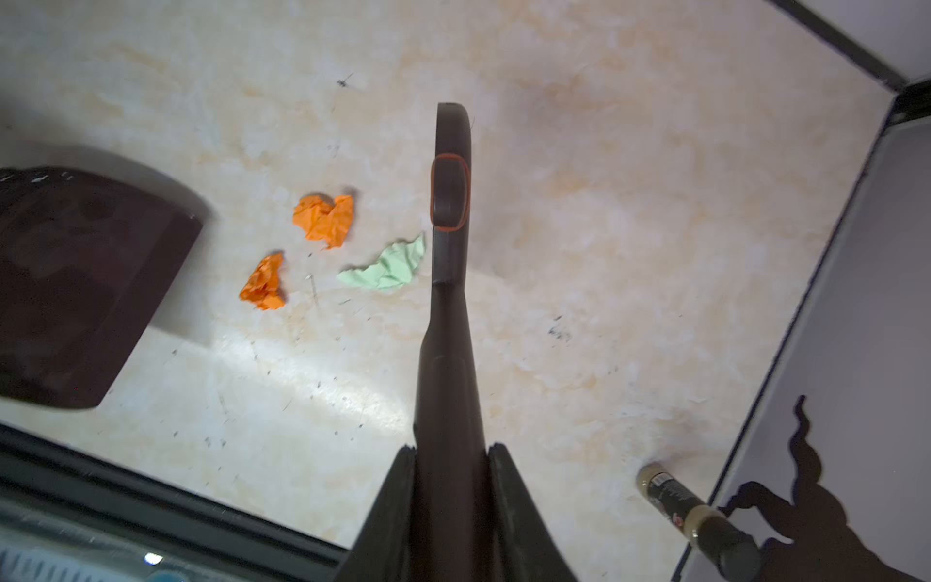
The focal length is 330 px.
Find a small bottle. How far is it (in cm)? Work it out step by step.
Pixel: (729, 546)
Edges: (685, 536), (713, 508)
Size in pixels = √((713 − 685)² + (536 − 508)²) = 40 px
True size ≈ 3.6 cm
Distance from the camera = focal length × true size ÷ size in pixels = 330 × 3.6 ÷ 40 = 29.7 cm
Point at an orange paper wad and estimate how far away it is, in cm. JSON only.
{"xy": [260, 292], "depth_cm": 31.2}
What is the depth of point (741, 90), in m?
0.361
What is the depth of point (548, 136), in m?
0.341
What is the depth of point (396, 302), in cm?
33.6
